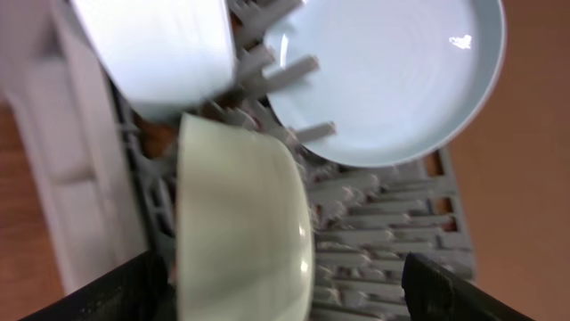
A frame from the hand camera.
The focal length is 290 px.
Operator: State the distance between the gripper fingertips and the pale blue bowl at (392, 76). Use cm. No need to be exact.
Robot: 21 cm.
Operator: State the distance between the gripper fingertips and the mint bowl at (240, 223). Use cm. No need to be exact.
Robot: 2 cm.
